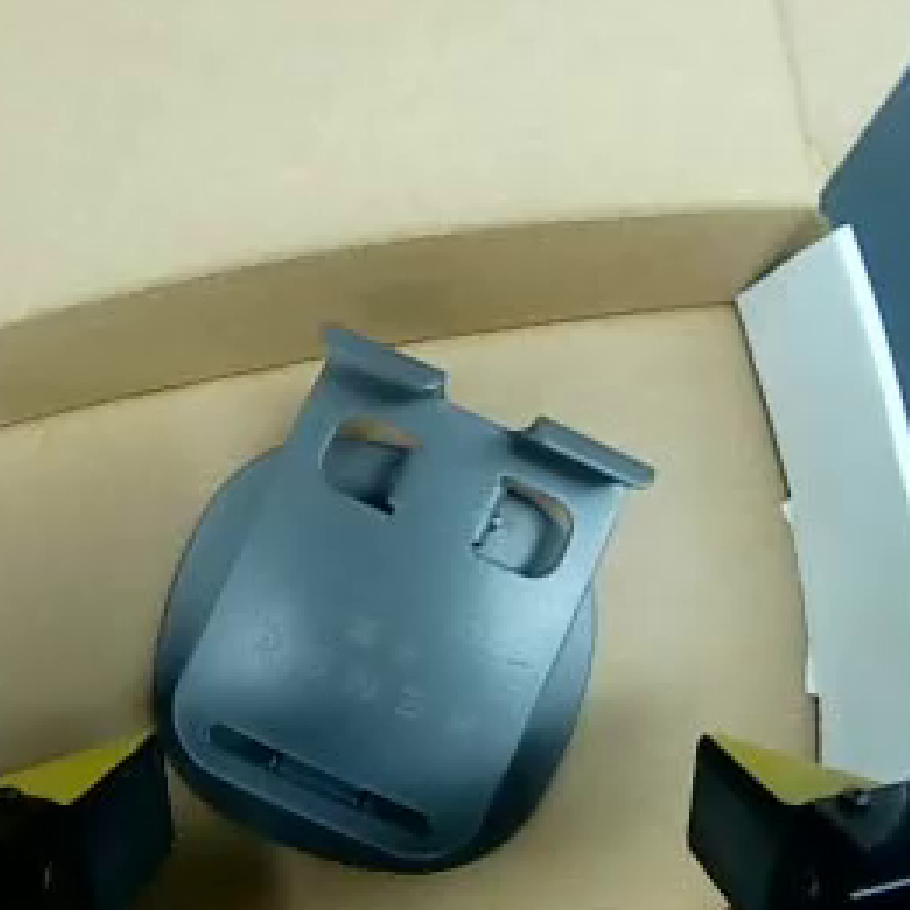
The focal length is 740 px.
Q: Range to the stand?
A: around 13.3cm
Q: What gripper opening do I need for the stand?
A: around 8.6cm
